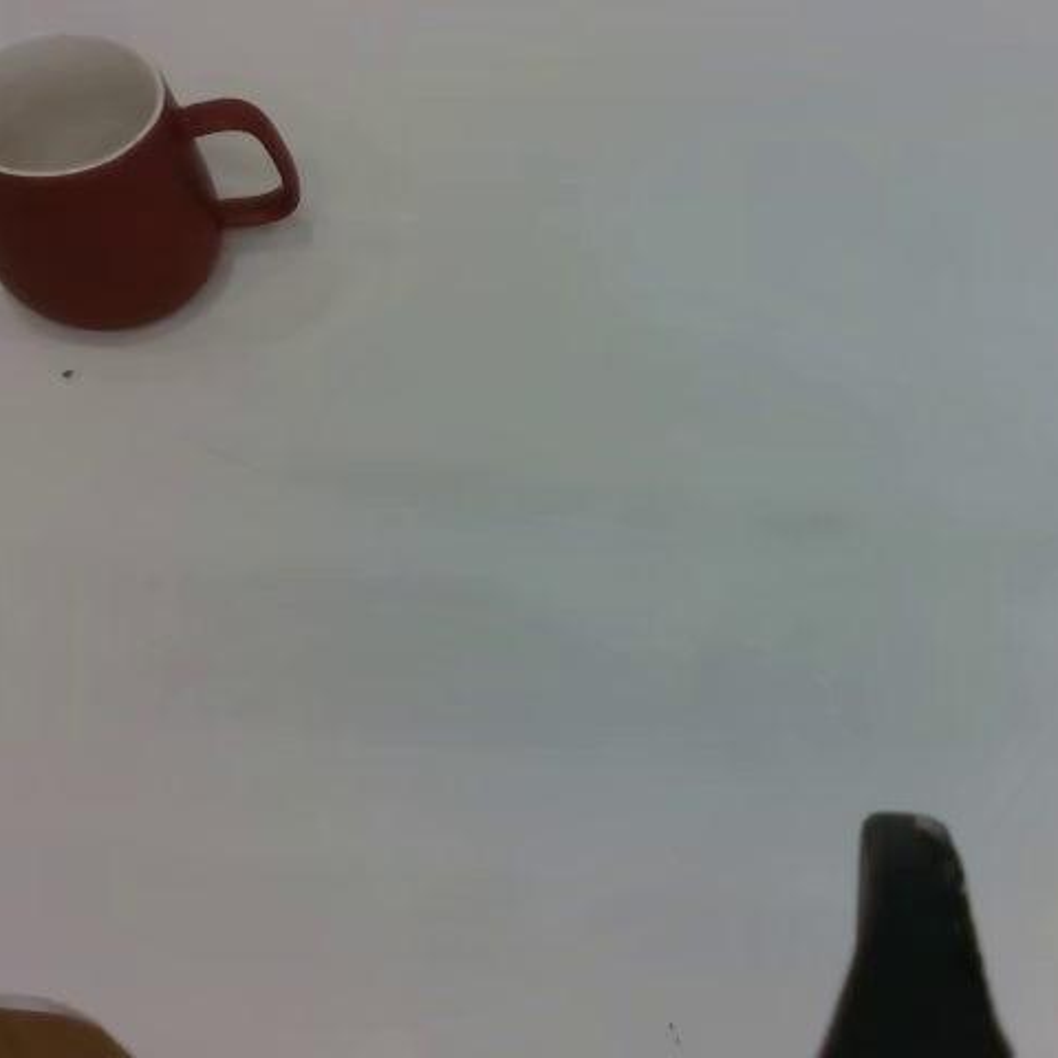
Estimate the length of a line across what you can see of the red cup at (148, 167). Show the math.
Real size ~ 10.1 cm
Endpoints: (148, 62), (148, 322)
Size in the image = 322 - 62 = 260 px
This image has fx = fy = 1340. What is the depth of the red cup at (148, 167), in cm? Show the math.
Distance = focal length * real size / size in the image = 1340 * 10.1 / 260 = 52.1 cm
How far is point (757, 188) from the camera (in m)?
0.624
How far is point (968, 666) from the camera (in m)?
0.508
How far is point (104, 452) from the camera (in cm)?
53.2
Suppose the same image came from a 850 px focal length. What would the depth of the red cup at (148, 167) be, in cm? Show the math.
Distance = focal length * real size / size in the image = 850 * 10.1 / 260 = 33.0 cm
